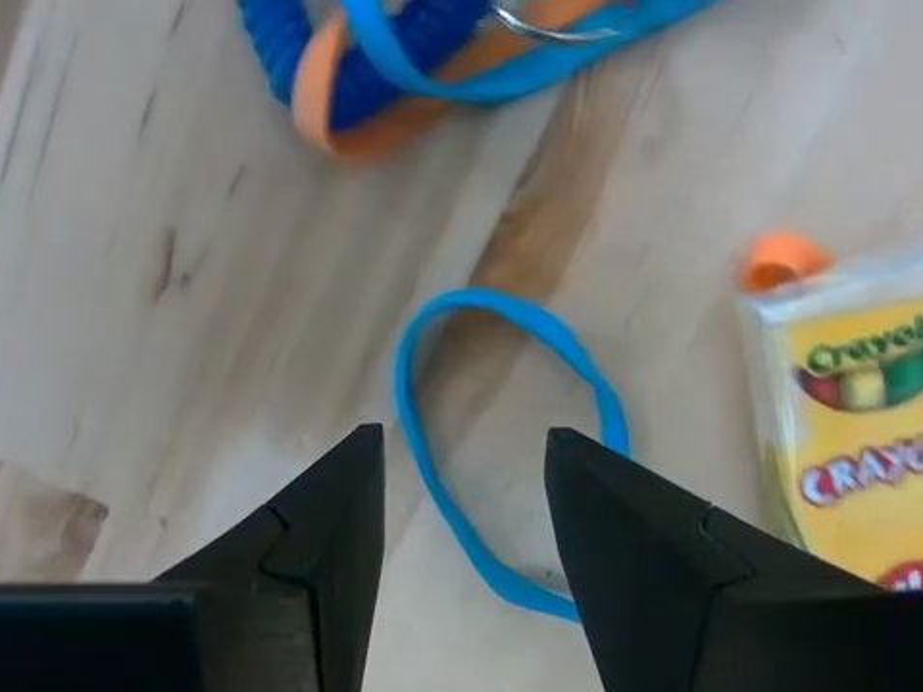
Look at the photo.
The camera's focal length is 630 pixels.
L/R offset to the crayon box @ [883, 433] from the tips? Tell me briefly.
My estimate is 7.3cm right.
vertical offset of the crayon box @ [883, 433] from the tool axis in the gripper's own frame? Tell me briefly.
Just 0.5cm up.
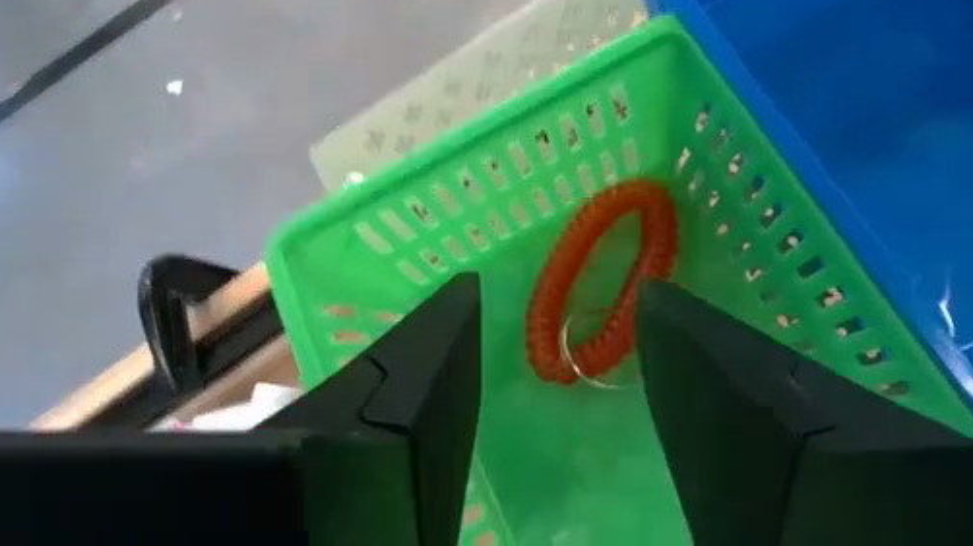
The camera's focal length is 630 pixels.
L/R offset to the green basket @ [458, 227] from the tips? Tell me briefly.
My estimate is 2.1cm left.
